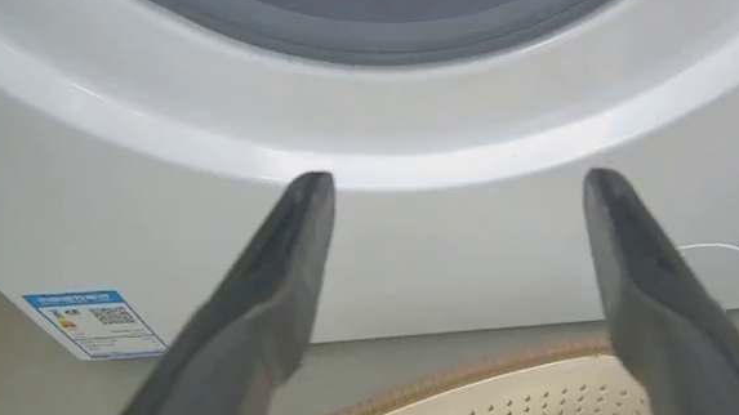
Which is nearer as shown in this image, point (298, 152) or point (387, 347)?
point (298, 152)

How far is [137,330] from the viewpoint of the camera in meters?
0.540

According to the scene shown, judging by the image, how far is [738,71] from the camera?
0.996 feet

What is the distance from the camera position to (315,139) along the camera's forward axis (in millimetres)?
381

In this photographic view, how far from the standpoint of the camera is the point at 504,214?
402 mm

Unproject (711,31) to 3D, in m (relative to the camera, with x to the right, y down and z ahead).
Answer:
(0.179, -0.092, 0.305)

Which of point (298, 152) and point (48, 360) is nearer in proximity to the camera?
point (298, 152)

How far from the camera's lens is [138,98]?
1.176 ft

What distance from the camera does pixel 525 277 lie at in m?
0.470

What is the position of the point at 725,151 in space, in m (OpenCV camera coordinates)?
(0.211, -0.032, 0.349)

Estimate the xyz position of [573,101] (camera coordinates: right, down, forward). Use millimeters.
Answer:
(116, -61, 348)

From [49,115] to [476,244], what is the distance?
259mm

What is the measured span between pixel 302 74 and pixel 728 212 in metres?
0.291

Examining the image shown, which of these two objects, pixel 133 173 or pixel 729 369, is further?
pixel 133 173

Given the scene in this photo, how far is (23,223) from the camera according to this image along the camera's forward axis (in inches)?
16.63

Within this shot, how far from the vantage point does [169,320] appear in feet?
1.719

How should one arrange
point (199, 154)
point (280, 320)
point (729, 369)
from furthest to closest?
point (199, 154) → point (280, 320) → point (729, 369)

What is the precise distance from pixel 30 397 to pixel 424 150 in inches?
17.40

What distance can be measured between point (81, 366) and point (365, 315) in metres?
0.276

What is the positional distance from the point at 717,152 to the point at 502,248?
0.511 feet

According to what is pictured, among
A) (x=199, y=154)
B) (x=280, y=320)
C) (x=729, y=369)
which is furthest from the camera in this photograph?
(x=199, y=154)

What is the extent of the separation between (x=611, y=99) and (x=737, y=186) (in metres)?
0.113

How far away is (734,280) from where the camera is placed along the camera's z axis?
0.473 metres
